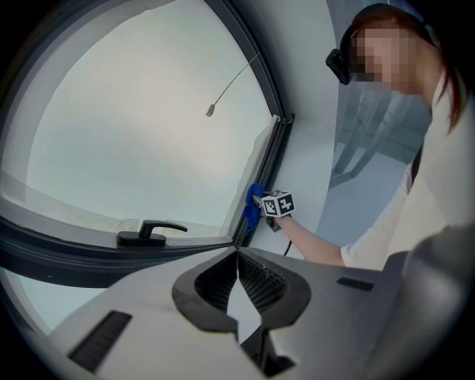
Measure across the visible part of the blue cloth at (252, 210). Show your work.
Actual span ≈ 23.3 cm
Endpoints: (249, 232), (256, 183)
Span in the image = √((256 - 249)² + (232 - 183)²) = 49 px
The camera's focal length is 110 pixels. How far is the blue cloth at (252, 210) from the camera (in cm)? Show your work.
Depth = focal length × actual span / span in the image = 110 × 23.3 / 49 = 52.3 cm
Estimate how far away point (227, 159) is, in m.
0.40
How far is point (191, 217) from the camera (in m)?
0.34
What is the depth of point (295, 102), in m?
0.50
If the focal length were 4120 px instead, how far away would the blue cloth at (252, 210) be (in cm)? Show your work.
Depth = focal length × actual span / span in the image = 4120 × 23.3 / 49 = 1959.1 cm
